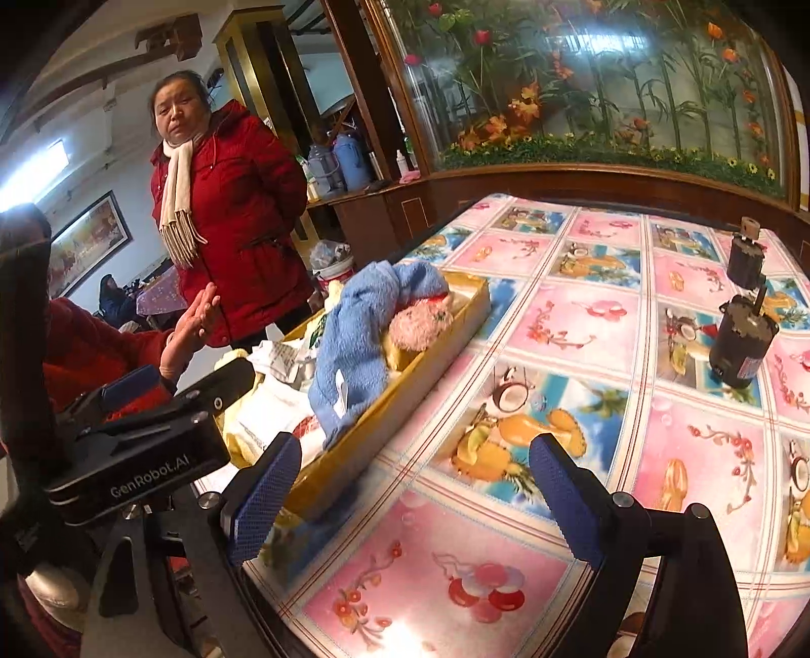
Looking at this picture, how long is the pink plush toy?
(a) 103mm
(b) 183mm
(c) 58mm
c
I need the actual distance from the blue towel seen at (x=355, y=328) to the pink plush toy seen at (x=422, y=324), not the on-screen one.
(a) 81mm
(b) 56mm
b
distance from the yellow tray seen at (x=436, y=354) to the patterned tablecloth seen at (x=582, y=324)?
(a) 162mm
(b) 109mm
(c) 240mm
a
